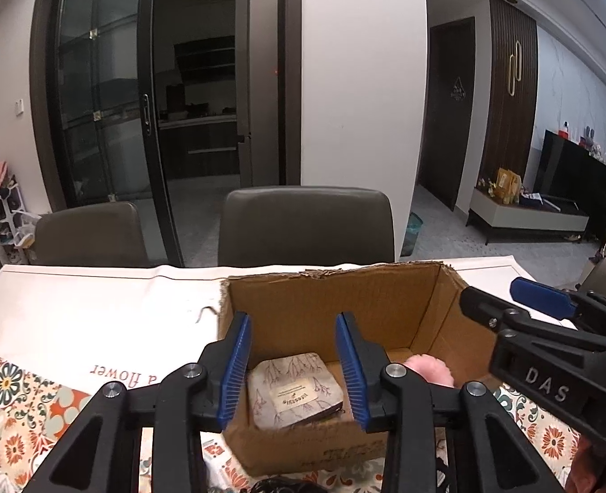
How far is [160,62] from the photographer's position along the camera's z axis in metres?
2.43

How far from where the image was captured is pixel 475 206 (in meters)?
2.13

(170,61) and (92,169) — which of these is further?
(170,61)

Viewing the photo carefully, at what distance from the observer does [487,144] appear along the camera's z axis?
6.330 ft

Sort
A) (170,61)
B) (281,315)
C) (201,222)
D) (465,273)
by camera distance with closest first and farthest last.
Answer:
(281,315), (465,273), (201,222), (170,61)

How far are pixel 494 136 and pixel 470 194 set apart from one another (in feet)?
2.04

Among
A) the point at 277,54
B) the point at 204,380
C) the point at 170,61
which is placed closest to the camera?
the point at 204,380

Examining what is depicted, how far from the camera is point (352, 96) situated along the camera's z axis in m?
1.07

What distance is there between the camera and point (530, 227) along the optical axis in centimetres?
192.1

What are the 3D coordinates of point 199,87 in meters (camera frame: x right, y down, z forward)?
(-1.264, -1.992, 2.848)

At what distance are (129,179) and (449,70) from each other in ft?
10.48

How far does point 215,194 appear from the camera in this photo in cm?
274.1

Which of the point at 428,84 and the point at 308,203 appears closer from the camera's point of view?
the point at 308,203

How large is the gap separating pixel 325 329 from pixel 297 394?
0.08m

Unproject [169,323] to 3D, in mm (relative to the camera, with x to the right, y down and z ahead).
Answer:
(-207, 119, 380)

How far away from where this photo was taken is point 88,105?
1014 mm

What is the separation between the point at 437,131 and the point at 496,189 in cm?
120.0

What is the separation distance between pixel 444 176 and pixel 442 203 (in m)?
0.30

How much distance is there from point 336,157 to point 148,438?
1.23 meters

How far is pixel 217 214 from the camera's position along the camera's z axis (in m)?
2.35

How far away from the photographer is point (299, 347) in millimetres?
299

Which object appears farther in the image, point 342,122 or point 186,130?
point 186,130

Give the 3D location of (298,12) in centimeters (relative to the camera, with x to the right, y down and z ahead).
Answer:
(-1.0, -99.0, 85.3)
